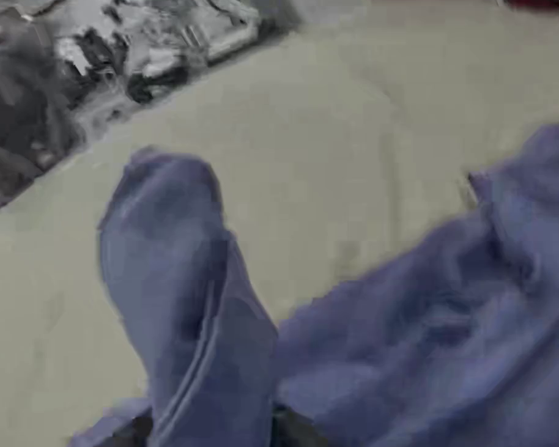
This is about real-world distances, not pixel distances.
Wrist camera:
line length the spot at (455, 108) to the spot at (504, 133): 7.2 cm
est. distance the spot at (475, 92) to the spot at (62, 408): 50.5 cm
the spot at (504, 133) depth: 28.0 cm
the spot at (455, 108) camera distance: 33.8 cm
